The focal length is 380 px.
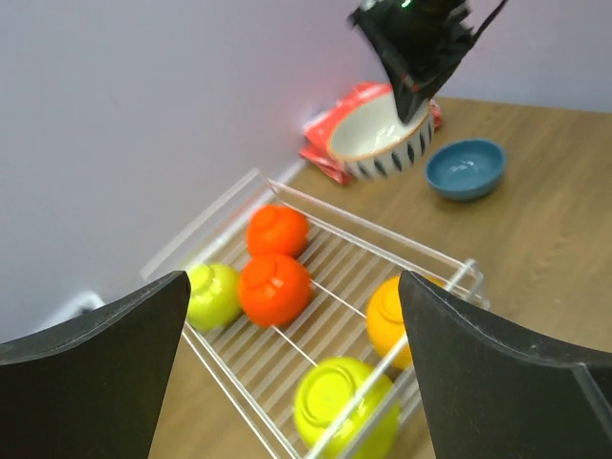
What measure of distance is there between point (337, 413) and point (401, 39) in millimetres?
344

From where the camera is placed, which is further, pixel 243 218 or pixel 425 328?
pixel 243 218

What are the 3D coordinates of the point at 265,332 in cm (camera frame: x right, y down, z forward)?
(-6.6, 15.1, 57.7)

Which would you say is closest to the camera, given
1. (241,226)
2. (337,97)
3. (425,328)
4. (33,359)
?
(33,359)

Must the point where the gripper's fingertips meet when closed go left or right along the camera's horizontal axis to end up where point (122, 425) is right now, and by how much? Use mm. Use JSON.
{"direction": "left", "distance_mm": 43}

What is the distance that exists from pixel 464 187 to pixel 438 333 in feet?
1.730

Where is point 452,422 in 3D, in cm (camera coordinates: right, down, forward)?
(3.7, 4.9, 9.6)

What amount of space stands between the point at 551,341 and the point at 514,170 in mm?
572

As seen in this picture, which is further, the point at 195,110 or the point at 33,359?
the point at 195,110

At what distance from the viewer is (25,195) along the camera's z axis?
0.570 m

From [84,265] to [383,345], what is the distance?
54.7 cm

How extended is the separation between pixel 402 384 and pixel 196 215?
537 millimetres

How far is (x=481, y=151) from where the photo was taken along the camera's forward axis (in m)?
0.582

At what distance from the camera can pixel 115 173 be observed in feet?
2.092

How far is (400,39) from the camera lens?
12.74 inches

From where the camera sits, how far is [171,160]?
687 millimetres

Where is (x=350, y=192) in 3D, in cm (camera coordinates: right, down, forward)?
(7.9, -7.8, 70.8)

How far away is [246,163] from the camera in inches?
30.88

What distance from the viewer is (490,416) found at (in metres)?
0.076

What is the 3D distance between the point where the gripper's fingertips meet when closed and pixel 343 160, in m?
0.263

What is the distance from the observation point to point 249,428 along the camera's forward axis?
486 mm

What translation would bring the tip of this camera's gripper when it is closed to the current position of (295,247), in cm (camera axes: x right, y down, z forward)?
(-1.3, 0.2, 44.2)

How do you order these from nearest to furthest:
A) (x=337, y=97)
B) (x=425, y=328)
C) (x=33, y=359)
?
1. (x=33, y=359)
2. (x=425, y=328)
3. (x=337, y=97)

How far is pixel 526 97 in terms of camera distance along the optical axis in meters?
0.690

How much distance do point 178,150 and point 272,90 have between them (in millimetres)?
230

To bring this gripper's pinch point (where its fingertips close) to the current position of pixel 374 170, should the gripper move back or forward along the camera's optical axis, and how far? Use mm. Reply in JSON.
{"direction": "forward", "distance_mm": 228}

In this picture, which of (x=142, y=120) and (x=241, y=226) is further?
(x=241, y=226)
